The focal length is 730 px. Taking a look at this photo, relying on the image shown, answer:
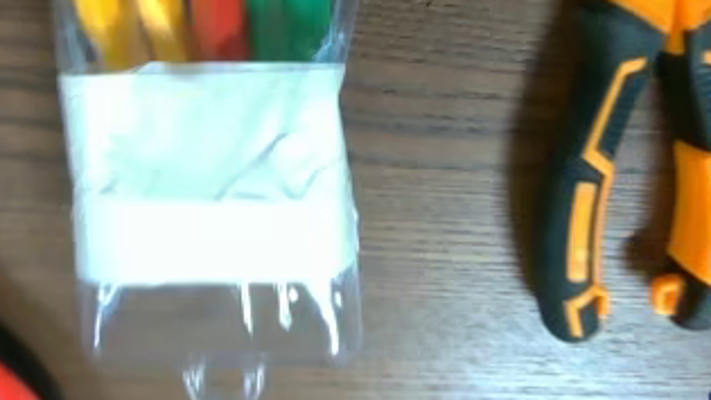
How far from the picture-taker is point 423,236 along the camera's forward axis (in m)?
0.210

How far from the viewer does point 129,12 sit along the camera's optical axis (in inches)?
6.14

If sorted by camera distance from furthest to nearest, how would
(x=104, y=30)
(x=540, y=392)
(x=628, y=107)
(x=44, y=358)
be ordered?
(x=540, y=392) → (x=44, y=358) → (x=628, y=107) → (x=104, y=30)

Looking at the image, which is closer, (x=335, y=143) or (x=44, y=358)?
(x=335, y=143)

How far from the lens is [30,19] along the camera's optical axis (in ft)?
0.580

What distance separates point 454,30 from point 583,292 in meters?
0.077

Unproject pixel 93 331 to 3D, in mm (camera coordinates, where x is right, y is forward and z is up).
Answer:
(-65, 184, -32)

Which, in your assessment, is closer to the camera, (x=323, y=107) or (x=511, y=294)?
(x=323, y=107)

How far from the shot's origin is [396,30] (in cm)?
18.7

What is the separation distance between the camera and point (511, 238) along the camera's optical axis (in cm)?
21.3

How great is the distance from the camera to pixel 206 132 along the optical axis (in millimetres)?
158

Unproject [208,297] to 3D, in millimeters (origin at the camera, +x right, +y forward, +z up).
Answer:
(-37, 184, -24)

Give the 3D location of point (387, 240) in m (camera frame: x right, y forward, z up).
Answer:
(0.009, 0.210, -0.011)

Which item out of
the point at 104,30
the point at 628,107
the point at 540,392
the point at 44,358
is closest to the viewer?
the point at 104,30

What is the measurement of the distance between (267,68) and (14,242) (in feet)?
0.310

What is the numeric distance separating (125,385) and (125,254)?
0.070 metres

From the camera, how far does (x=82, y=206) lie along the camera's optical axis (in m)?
0.164

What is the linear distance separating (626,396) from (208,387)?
0.131m

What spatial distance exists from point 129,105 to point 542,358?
0.480 feet

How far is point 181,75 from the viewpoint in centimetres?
15.6

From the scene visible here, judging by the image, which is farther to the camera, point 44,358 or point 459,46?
point 44,358

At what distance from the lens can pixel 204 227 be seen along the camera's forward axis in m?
0.163

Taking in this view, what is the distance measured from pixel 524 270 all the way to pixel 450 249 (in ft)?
0.078
